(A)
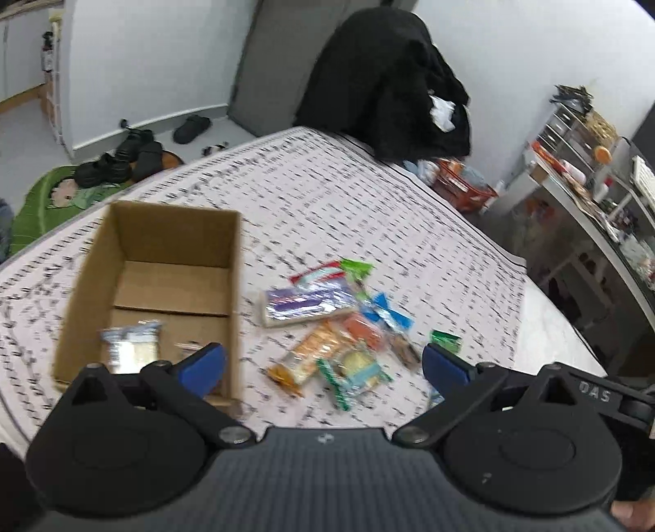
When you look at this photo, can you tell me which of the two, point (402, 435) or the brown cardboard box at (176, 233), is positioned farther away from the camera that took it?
The brown cardboard box at (176, 233)
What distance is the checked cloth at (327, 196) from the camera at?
Roughly 53.5 cm
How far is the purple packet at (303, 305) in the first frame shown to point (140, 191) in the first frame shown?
Roughly 31.2 cm
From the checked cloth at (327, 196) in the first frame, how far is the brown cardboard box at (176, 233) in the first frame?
Roughly 29.6 cm
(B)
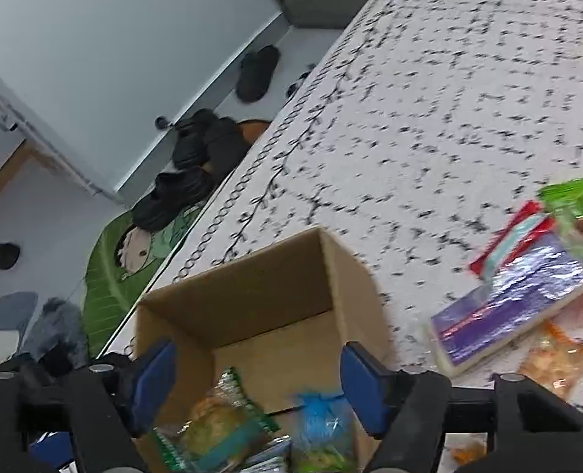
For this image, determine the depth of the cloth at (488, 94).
Roughly 39.5 cm
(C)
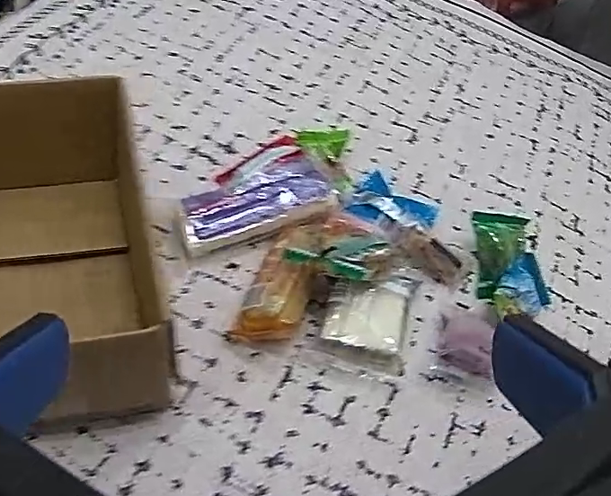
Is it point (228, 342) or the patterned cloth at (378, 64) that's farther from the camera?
The patterned cloth at (378, 64)
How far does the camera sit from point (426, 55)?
Roughly 68.8 cm
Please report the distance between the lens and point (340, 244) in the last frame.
Roughly 41.9 cm
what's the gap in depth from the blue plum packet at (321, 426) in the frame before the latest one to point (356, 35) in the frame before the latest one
Roughly 26.4 cm
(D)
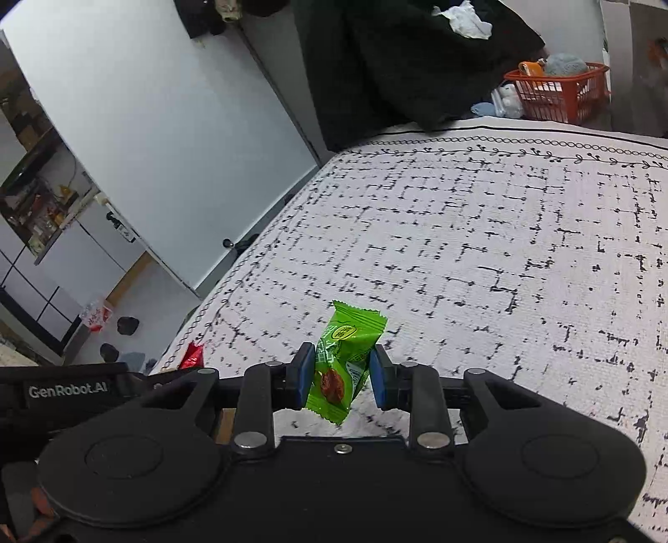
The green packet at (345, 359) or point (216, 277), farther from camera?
Point (216, 277)
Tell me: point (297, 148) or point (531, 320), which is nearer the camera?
Point (531, 320)
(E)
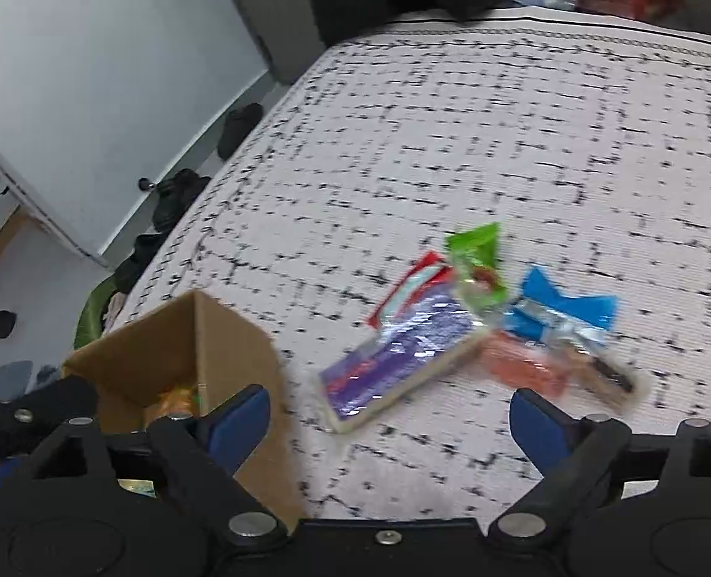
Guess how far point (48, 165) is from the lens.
Roughly 107.0 cm
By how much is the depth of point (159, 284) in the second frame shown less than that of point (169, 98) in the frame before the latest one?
56.7 cm
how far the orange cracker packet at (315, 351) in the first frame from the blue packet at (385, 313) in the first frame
Roughly 11.6 cm
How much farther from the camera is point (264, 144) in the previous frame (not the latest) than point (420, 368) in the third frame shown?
96.7 cm
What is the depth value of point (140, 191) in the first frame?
Roughly 39.9 cm
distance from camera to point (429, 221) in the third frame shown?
Roughly 51.1 cm
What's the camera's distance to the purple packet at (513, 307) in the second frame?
Roughly 26.0 cm
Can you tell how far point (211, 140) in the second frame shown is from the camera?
Roughly 130.5 cm
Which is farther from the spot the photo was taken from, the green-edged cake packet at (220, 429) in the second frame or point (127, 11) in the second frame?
Point (127, 11) in the second frame
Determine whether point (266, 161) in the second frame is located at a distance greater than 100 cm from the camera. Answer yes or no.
No
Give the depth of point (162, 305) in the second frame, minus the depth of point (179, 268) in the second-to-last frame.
-94.5 cm
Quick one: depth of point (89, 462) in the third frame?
Roughly 35.5 cm
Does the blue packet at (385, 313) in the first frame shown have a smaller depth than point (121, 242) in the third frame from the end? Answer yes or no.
Yes
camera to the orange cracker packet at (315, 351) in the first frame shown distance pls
Roughly 31.7 cm
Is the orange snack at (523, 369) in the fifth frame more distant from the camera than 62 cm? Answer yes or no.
No
